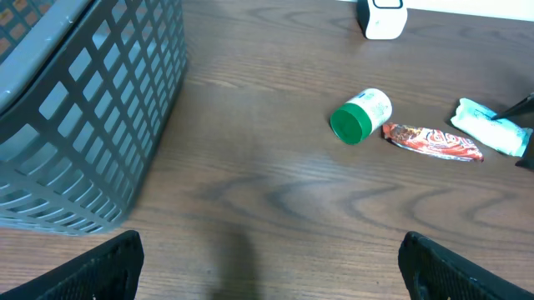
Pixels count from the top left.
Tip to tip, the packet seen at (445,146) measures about 172 millimeters.
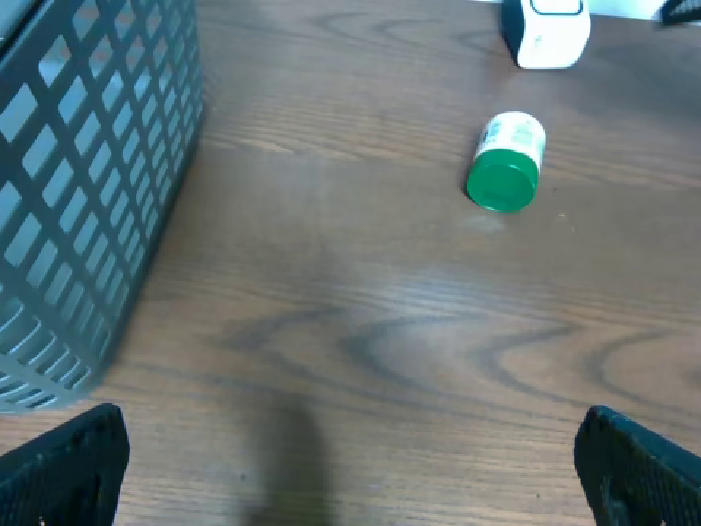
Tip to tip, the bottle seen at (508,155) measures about 102 millimeters.
